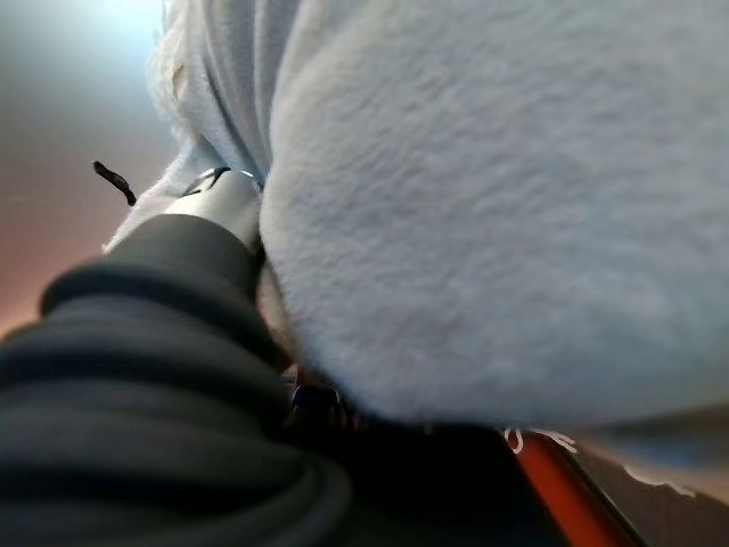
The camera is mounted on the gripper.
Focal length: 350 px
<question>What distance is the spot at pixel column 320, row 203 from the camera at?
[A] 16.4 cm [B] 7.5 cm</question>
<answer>[B]</answer>
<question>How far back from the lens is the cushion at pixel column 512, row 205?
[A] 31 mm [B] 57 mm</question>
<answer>[B]</answer>
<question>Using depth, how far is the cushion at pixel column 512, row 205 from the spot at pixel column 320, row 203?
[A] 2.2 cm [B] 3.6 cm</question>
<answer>[B]</answer>
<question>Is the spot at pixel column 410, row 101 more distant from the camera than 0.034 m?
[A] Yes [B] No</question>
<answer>[A]</answer>
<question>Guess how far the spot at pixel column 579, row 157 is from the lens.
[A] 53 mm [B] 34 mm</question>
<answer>[A]</answer>
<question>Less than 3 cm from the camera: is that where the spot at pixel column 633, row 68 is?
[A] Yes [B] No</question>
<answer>[B]</answer>
